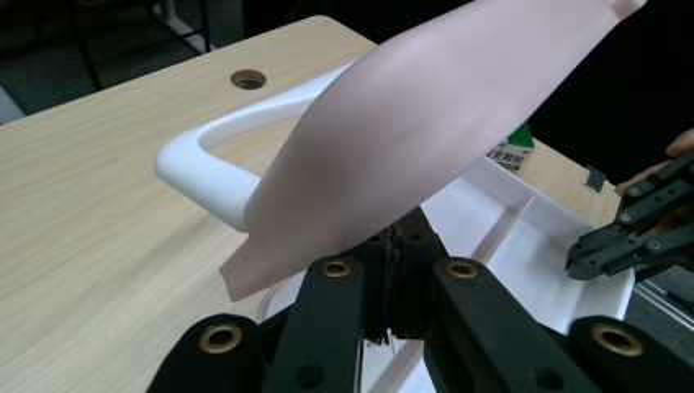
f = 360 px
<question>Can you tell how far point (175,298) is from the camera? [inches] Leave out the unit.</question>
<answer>11.8</answer>
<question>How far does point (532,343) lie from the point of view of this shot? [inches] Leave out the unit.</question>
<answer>2.1</answer>
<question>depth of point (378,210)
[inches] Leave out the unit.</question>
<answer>2.9</answer>
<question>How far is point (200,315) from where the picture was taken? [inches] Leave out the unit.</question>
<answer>11.7</answer>
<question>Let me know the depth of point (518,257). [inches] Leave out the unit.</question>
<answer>10.2</answer>
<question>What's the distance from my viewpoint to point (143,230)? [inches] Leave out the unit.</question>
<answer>13.1</answer>
